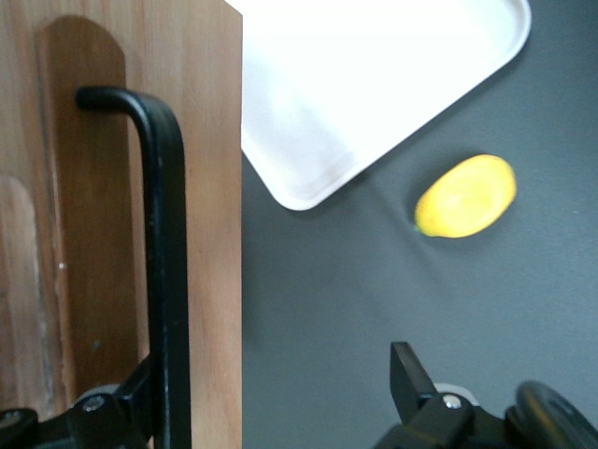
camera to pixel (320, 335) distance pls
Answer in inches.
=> Approx. 15 in.
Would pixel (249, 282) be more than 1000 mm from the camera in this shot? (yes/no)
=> No.
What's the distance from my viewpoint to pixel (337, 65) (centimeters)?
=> Approx. 34 cm.
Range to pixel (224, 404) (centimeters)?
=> Approx. 20 cm.
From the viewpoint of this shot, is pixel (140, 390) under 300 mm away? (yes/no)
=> Yes.
